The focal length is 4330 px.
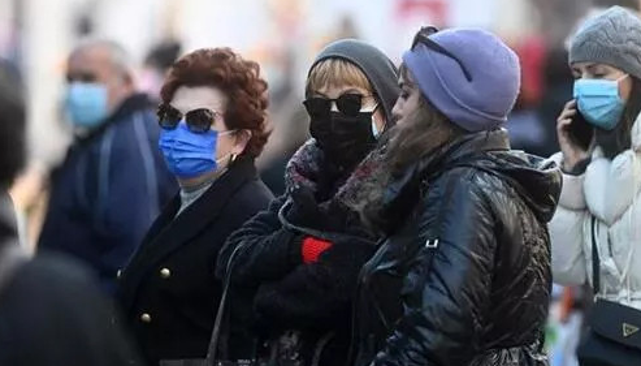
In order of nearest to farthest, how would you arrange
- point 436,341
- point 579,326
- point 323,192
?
point 436,341 < point 323,192 < point 579,326

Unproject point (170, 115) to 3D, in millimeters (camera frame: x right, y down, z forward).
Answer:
(-471, -213, 13635)

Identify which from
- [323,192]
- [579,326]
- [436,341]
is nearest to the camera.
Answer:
[436,341]

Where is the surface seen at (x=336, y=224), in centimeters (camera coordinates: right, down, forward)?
(4, 12, 1200)

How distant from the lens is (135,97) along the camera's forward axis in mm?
19786

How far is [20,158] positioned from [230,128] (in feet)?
18.4

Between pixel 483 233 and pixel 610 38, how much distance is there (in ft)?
11.1

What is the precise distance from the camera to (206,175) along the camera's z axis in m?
13.6

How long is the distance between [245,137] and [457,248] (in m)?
3.27

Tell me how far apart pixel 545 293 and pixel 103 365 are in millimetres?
3325

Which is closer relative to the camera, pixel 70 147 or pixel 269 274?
pixel 269 274

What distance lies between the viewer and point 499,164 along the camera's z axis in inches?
429

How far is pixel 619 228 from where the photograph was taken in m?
13.7

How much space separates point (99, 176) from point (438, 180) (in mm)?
8175

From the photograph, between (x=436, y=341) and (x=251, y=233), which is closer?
(x=436, y=341)

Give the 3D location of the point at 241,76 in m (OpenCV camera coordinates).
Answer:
(-0.25, -0.33, 13.57)

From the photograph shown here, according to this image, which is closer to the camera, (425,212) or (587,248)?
(425,212)

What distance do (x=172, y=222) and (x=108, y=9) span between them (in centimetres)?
4046

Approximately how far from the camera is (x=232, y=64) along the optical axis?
44.5 feet

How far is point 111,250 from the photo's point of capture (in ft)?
60.3

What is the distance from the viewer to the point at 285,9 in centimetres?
5471

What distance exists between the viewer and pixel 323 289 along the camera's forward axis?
38.4ft

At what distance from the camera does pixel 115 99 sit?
822 inches
